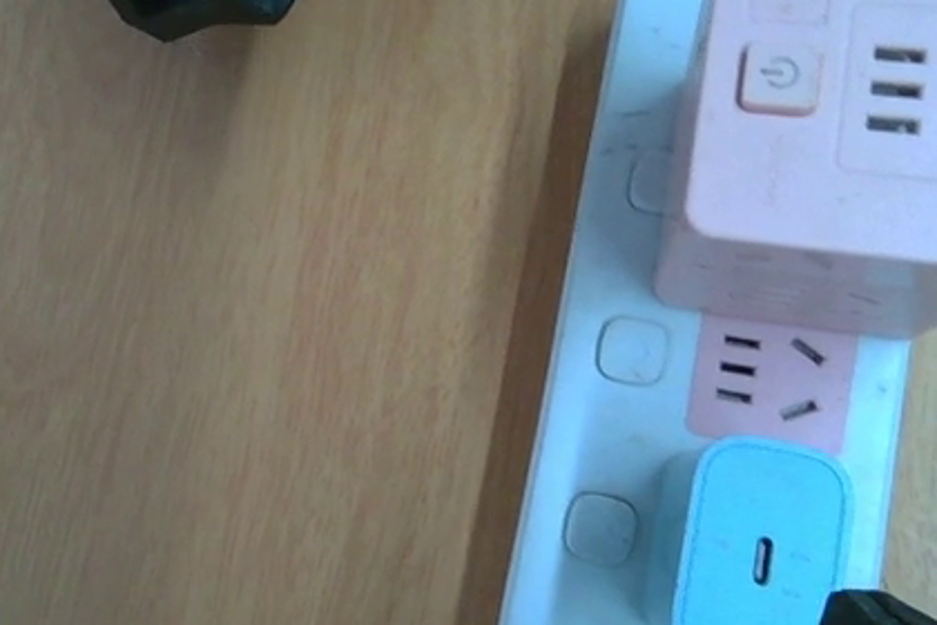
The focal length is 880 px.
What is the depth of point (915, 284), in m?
0.152
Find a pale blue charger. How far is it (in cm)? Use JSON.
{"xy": [764, 563], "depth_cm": 15.3}
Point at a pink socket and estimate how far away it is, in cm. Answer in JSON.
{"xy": [775, 378], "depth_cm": 19.7}
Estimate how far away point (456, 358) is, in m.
0.244
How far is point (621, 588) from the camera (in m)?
0.195
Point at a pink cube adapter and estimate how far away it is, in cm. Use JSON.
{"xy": [875, 132], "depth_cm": 14.6}
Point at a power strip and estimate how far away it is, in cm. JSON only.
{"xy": [607, 445], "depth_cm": 20.2}
